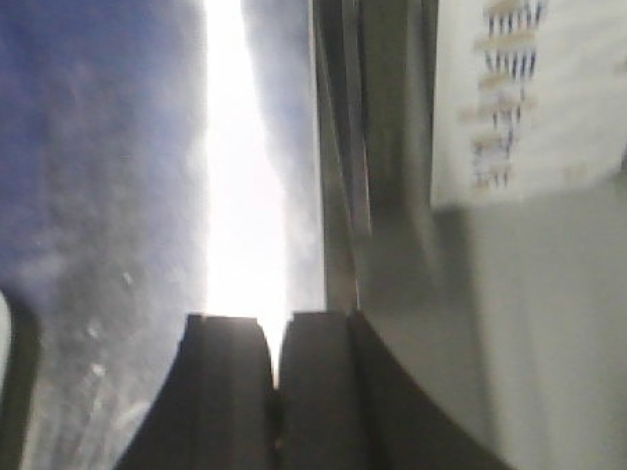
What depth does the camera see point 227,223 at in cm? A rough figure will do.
About 30 cm
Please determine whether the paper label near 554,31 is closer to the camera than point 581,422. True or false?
True
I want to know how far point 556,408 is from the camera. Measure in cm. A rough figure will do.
About 103 cm
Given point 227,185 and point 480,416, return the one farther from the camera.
Point 480,416
